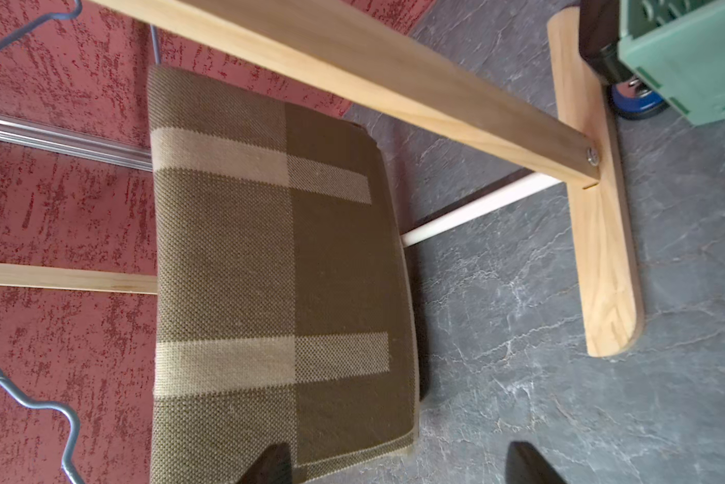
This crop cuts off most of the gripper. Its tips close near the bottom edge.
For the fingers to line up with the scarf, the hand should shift 84 millimetres left.
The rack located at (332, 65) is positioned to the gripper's left.
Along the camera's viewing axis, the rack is 119 millimetres out.
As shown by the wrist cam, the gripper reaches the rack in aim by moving up.
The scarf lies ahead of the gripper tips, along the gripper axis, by 155 millimetres.
